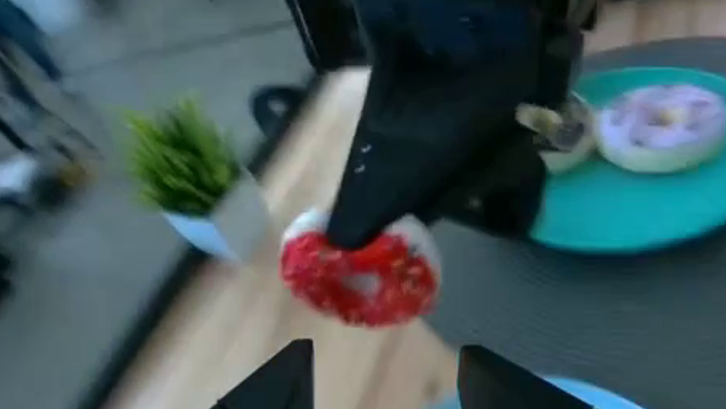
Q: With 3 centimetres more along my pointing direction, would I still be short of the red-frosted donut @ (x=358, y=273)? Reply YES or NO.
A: YES
